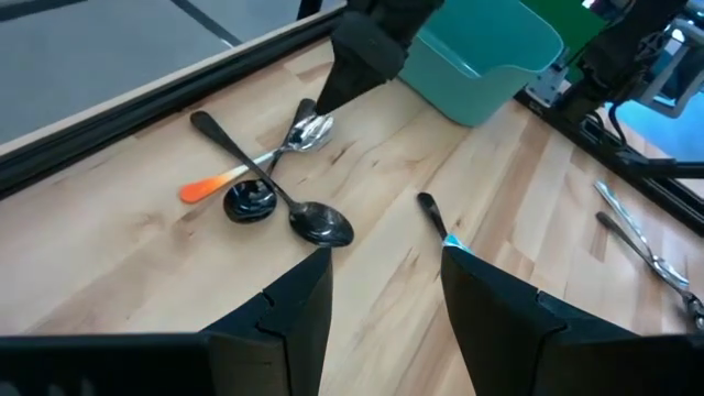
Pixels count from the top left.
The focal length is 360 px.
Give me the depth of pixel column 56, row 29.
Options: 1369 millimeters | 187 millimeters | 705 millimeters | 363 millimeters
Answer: 1369 millimeters
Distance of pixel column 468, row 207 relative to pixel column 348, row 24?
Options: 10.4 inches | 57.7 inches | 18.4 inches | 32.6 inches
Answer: 10.4 inches
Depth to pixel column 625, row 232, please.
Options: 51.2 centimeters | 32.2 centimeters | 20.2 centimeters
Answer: 51.2 centimeters
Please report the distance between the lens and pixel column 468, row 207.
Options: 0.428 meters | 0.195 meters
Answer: 0.428 meters
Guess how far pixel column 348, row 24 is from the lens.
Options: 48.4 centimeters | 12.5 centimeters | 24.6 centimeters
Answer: 24.6 centimeters
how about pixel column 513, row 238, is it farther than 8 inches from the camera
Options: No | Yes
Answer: Yes
